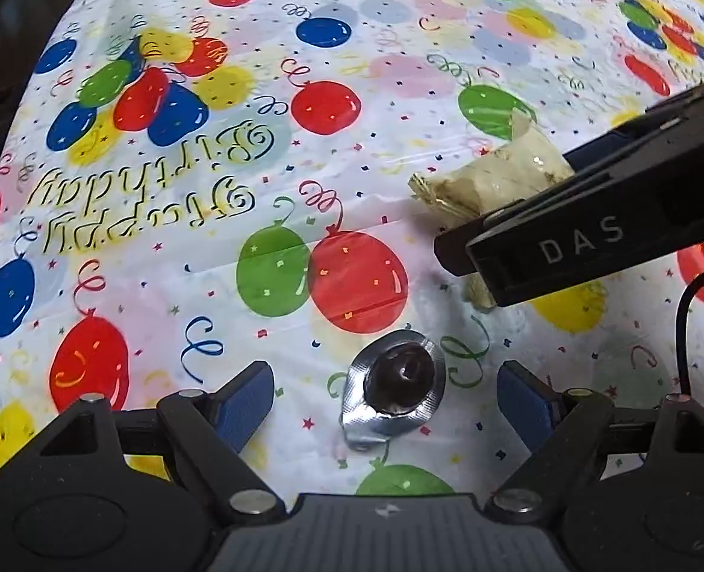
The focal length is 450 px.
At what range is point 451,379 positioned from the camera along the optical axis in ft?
0.572

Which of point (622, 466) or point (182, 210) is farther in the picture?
point (182, 210)

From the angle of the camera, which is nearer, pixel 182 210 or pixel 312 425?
pixel 312 425

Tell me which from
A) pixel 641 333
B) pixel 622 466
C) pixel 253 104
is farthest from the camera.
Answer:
pixel 253 104

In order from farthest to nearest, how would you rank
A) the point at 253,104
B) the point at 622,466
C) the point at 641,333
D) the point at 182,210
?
the point at 253,104
the point at 182,210
the point at 641,333
the point at 622,466

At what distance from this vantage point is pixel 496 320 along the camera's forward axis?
0.610ft

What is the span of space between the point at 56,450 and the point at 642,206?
0.135m

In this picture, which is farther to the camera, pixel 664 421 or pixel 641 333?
pixel 641 333

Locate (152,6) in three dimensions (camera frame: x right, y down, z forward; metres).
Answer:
(-0.179, -0.237, 0.309)

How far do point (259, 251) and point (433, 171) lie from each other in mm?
97

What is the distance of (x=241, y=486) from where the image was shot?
6.7 centimetres

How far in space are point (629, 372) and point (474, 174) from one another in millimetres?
114

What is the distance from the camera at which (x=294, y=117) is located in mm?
243

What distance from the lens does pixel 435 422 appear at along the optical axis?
167 millimetres

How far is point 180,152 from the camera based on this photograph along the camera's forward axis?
23.0 cm

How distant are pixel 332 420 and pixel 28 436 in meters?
0.141

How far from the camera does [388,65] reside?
268 millimetres

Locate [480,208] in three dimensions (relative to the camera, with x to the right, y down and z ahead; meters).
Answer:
(0.051, -0.031, 0.174)

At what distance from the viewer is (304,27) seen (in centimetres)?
29.1

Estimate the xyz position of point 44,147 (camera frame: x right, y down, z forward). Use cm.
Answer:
(-20.7, -8.8, 23.9)

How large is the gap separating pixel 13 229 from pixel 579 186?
0.912 feet

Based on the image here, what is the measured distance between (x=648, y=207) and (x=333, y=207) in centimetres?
15.2

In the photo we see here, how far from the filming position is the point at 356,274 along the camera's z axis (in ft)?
0.645
